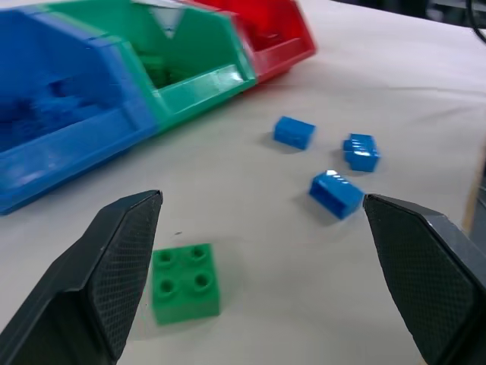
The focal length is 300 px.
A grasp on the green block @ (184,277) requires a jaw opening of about 2.9 centimeters.
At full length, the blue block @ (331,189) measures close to 3.4 centimeters.
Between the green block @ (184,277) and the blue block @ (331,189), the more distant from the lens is the blue block.
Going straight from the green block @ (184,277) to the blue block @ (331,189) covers 11.4 centimeters.
